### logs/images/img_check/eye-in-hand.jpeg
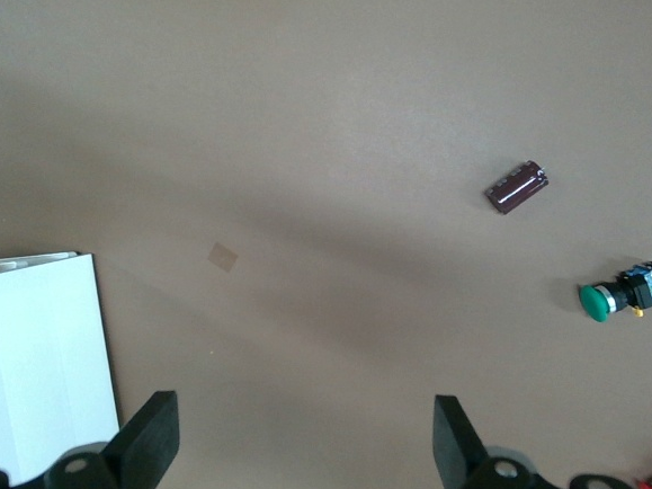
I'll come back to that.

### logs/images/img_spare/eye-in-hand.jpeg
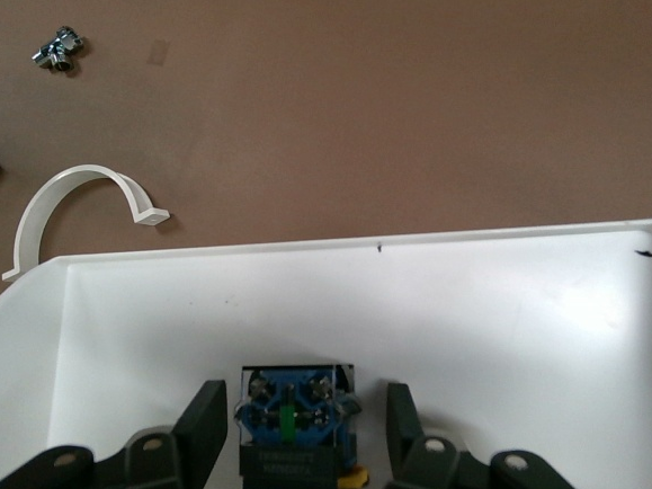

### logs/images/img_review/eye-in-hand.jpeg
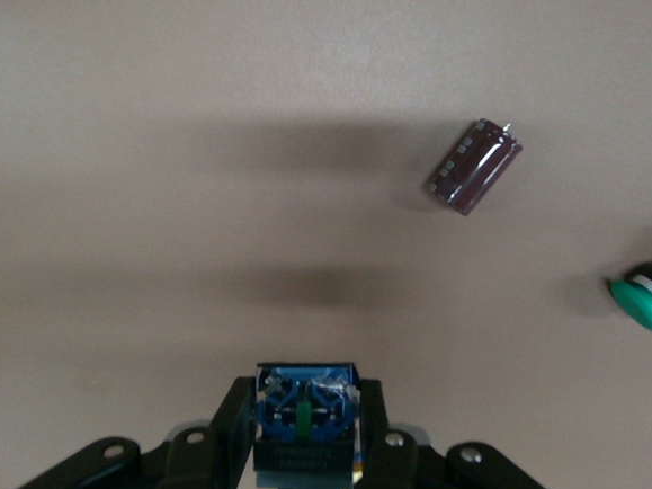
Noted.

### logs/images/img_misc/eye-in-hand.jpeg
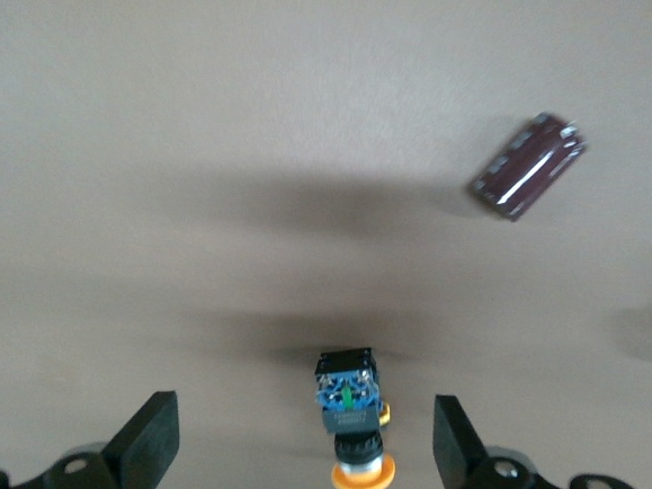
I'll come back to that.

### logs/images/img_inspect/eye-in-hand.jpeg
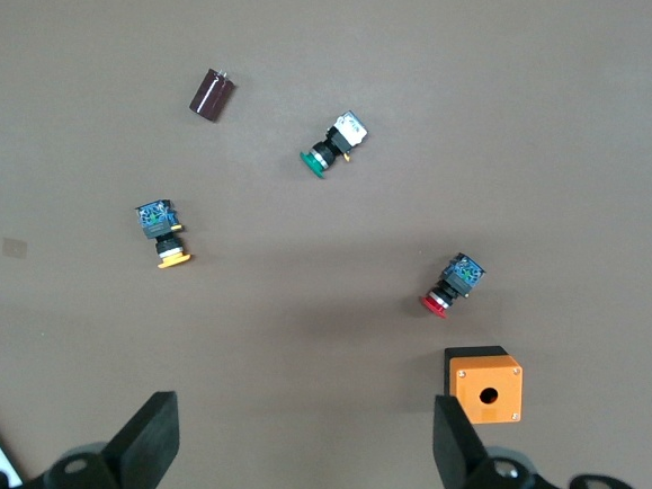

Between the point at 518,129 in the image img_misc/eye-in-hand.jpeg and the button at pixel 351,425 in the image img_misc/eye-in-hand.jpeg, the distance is 18.9 centimetres.
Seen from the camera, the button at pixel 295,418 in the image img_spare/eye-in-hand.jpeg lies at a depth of 13.9 centimetres.
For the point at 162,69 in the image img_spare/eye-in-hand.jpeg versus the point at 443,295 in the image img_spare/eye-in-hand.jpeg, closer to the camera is the point at 443,295 in the image img_spare/eye-in-hand.jpeg.
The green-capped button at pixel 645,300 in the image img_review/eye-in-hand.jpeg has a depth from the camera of 26.2 centimetres.
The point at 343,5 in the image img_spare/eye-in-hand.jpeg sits 43.5 centimetres from the camera.
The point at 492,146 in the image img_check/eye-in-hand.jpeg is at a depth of 43.3 centimetres.
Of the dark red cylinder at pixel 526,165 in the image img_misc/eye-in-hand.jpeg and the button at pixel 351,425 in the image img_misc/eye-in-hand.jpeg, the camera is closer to the dark red cylinder.
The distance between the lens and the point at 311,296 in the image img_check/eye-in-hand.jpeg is 48.6 centimetres.
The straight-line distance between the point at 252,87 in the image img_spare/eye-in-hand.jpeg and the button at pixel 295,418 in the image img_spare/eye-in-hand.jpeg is 38.5 centimetres.
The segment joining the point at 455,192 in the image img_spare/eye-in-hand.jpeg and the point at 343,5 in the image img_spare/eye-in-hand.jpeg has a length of 22.6 centimetres.
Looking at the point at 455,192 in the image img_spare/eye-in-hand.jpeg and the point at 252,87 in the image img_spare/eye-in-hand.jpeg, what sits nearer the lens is the point at 455,192 in the image img_spare/eye-in-hand.jpeg.
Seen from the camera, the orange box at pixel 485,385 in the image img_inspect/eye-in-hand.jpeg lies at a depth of 50.3 centimetres.
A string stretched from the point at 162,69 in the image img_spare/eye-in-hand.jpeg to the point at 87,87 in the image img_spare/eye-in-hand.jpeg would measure 10.3 centimetres.
